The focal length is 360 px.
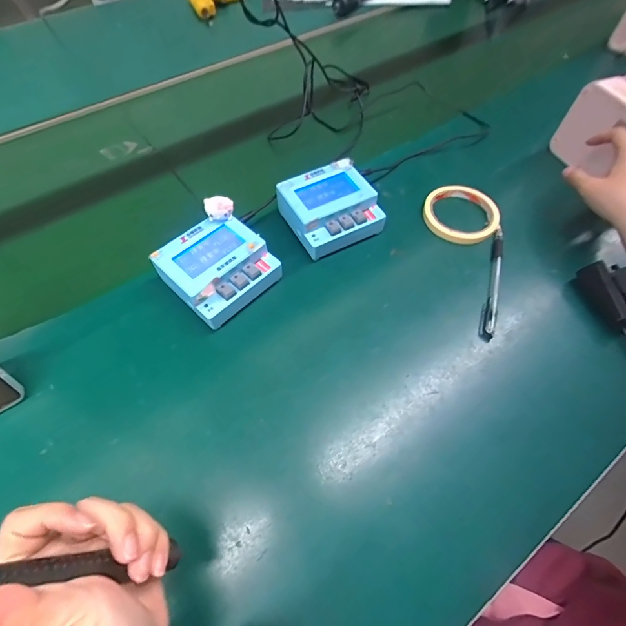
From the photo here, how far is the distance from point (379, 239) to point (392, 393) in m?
0.201

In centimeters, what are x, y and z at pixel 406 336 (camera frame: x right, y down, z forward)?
(10.0, 2.5, 38.9)

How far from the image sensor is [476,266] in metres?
0.432

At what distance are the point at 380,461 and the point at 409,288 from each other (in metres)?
0.194

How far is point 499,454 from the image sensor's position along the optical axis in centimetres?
32.9

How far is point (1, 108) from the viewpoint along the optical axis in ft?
2.081

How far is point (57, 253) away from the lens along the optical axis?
55.6 centimetres

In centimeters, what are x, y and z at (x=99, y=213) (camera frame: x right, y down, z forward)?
(-32.7, -15.3, 55.9)

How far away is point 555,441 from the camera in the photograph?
0.339 m

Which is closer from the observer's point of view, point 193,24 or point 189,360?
point 189,360

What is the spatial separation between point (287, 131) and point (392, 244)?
0.832 ft

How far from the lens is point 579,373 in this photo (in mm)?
370

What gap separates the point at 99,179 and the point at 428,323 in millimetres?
534

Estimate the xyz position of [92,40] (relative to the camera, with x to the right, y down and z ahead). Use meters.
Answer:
(-0.484, -0.598, 0.801)

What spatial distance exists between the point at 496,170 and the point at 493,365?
35.4cm

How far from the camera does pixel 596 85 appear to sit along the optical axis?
47.3cm

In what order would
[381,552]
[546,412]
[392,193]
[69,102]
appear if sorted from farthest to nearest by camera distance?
1. [69,102]
2. [392,193]
3. [546,412]
4. [381,552]

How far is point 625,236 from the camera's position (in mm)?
404

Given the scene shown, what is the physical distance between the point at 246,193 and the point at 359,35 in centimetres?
63.2

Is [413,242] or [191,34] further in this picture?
[191,34]

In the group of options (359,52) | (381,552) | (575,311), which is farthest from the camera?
(359,52)

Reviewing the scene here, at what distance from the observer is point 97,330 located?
14.94 inches
